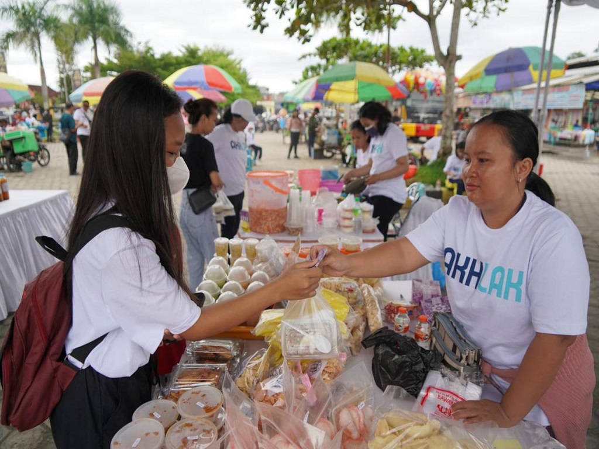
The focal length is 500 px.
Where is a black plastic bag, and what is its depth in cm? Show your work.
Location: (399, 360)
Edge pixels: (365, 338), (425, 377)
Apparent size = √((425 - 365)² + (377 - 338)²) = 72 px
Physical size ≈ 19.7 cm
Depth = focal length × physical size / apparent size = 500 × 19.7 / 72 = 136.8 cm
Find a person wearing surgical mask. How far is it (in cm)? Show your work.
Location: (383, 165)
Edge pixels: (378, 103), (385, 240)
Apparent size = √((385 - 378)² + (240 - 103)²) = 137 px
Physical size ≈ 79.0 cm
Depth = focal length × physical size / apparent size = 500 × 79.0 / 137 = 288.3 cm
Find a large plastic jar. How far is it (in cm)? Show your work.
Location: (268, 201)
Edge pixels: (267, 233), (268, 171)
Apparent size = √((268 - 267)² + (233 - 171)²) = 62 px
Physical size ≈ 29.2 cm
Depth = focal length × physical size / apparent size = 500 × 29.2 / 62 = 235.5 cm
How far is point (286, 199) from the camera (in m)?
2.383
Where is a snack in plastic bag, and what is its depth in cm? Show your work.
Location: (309, 330)
Edge pixels: (307, 358), (319, 287)
Apparent size = √((319 - 307)² + (358 - 287)²) = 72 px
Physical size ≈ 19.5 cm
Depth = focal length × physical size / apparent size = 500 × 19.5 / 72 = 135.4 cm
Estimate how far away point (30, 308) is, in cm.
121.6
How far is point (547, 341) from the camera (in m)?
1.232
